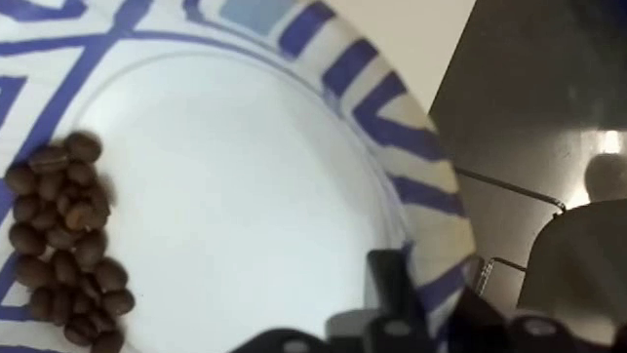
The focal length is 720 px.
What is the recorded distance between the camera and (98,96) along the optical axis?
202 millimetres

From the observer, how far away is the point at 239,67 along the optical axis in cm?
18.6

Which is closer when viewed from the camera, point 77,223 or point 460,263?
point 460,263

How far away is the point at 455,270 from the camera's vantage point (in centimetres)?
14.1

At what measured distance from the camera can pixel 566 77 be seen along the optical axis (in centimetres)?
239.0

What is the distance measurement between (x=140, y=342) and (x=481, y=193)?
1.901 metres

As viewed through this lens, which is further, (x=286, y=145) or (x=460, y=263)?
(x=286, y=145)

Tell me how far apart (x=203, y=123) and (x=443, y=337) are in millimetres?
95

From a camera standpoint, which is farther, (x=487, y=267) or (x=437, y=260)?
(x=487, y=267)

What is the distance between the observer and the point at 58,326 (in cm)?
21.5

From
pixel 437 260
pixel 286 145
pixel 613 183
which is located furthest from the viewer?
pixel 613 183

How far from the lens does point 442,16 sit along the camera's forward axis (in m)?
0.599

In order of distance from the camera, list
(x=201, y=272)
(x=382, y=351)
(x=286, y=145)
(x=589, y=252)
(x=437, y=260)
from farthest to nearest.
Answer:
(x=589, y=252) → (x=201, y=272) → (x=286, y=145) → (x=437, y=260) → (x=382, y=351)

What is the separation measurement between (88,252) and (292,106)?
0.081m

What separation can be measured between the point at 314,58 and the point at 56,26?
0.244 ft

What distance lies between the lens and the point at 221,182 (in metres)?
0.204

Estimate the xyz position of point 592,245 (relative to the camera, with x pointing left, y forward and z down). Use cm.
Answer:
(-57.3, 150.5, 14.4)

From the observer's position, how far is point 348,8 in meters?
0.517

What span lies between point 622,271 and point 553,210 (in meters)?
0.824

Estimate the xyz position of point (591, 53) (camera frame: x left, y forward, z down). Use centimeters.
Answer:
(-93.0, 250.9, -40.9)

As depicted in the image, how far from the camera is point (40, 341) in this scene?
0.211 metres

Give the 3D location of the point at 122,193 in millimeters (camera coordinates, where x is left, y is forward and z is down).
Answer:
(59, 216, 5)

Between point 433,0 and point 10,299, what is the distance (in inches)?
18.03
